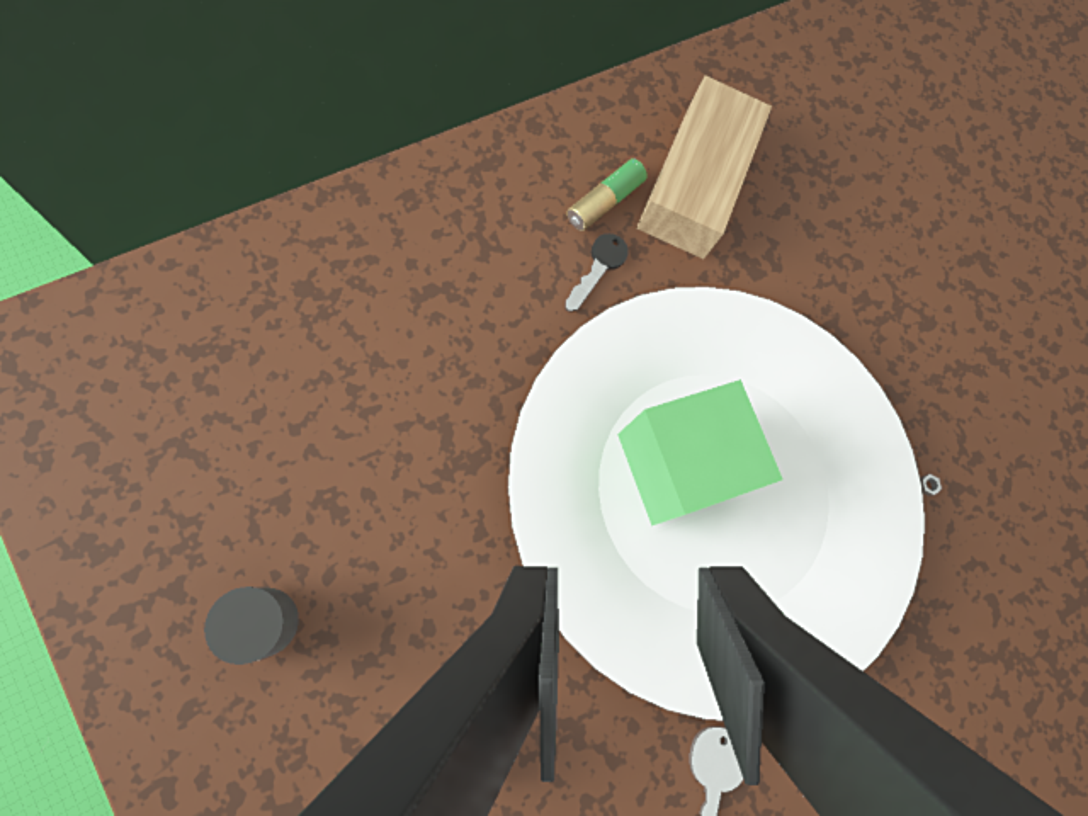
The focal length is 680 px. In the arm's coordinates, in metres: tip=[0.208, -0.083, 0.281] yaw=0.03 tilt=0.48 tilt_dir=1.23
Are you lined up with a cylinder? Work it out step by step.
Cylinder: at (250, 624)
Spot straight below the gripper: (513, 599)
Offset right in the image ≈ -0.108 m
Offset up in the image ≈ -0.010 m
Image right, in the arm's axes = (cos(yaw), sin(yaw)) = (cos(0.03), sin(0.03)) = (1.000, 0.030)
Image up, in the arm's axes = (-sin(yaw), cos(yaw)) = (-0.030, 1.000)
Move = offset right × image right + offset up × image up = -0.108 × (1.000, 0.030) + (-0.010) × (-0.030, 1.000) = (-0.108, -0.013) m
Target = tip + move = (0.208, -0.083) + (-0.108, -0.013) = (0.100, -0.096) m
Distance to move = √((-0.108)² + (-0.013)²) = 0.109 m
Lined up (within 0.02 m)? 0.109 ≥ 0.02, so no
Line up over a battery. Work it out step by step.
Battery: at (607, 194)
Spot straight below the gripper: (513, 599)
Offset right in the image ≈ 0.046 m
Offset up in the image ≈ 0.212 m
Image right, in the arm's axes = (cos(yaw), sin(yaw)) = (cos(0.03), sin(0.03)) = (1.000, 0.030)
Image up, in the arm's axes = (-sin(yaw), cos(yaw)) = (-0.030, 1.000)
Move = offset right × image right + offset up × image up = 0.046 × (1.000, 0.030) + 0.212 × (-0.030, 1.000) = (0.040, 0.213) m
Target = tip + move = (0.208, -0.083) + (0.040, 0.213) = (0.248, 0.130) m
Distance to move = √(0.040² + 0.213²) = 0.217 m
Lined up to begin with (within 0.02 m)? 0.217 ≥ 0.02, so no
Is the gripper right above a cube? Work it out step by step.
Cube: at (697, 453)
Spot straight below the gripper: (513, 599)
Offset right in the image ≈ 0.074 m
Offset up in the image ≈ 0.062 m
Image right, in the arm's axes = (cos(yaw), sin(yaw)) = (cos(0.03), sin(0.03)) = (1.000, 0.030)
Image up, in the arm's axes = (-sin(yaw), cos(yaw)) = (-0.030, 1.000)
Move = offset right × image right + offset up × image up = 0.074 × (1.000, 0.030) + 0.062 × (-0.030, 1.000) = (0.072, 0.064) m
Target = tip + move = (0.208, -0.083) + (0.072, 0.064) = (0.280, -0.019) m
Distance to move = √(0.072² + 0.064²) = 0.096 m
Lined up (within 0.02 m)? 0.096 ≥ 0.02, so no
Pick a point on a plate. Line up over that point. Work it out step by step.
Plate: at (784, 532)
Spot straight below the gripper: (513, 599)
Offset right in the image ≈ 0.136 m
Offset up in the image ≈ 0.033 m
Image right, in the arm's axes = (cos(yaw), sin(yaw)) = (cos(0.03), sin(0.03)) = (1.000, 0.030)
Image up, in the arm's axes = (-sin(yaw), cos(yaw)) = (-0.030, 1.000)
Move = offset right × image right + offset up × image up = 0.136 × (1.000, 0.030) + 0.033 × (-0.030, 1.000) = (0.135, 0.037) m
Target = tip + move = (0.208, -0.083) + (0.135, 0.037) = (0.343, -0.046) m
Distance to move = √(0.135² + 0.037²) = 0.140 m
Lined up to begin with (within 0.02 m)? 0.140 ≥ 0.02, so no
